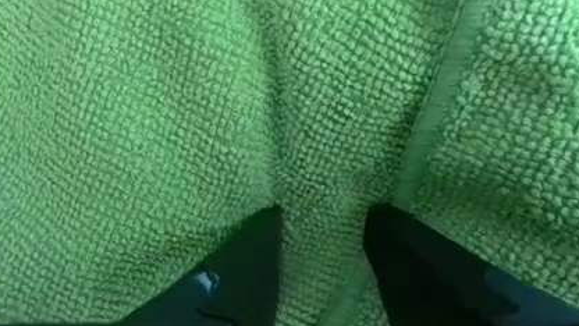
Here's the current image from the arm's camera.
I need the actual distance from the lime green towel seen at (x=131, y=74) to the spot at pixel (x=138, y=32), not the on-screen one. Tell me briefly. It comes to 0.9 cm.
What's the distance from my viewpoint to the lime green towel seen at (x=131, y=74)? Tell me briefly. The depth is 10.2 cm.
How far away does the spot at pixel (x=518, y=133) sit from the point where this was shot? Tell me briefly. The depth is 8.6 cm.
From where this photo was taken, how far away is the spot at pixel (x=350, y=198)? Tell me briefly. That's 10.0 cm.
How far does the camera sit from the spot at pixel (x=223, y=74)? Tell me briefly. Maybe 9.9 cm.
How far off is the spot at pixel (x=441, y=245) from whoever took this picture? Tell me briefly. It's about 8.3 cm away.
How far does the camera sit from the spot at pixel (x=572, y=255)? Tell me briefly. The spot at pixel (x=572, y=255) sits about 8.6 cm away.
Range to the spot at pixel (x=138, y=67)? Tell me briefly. 10.2 cm, roughly.
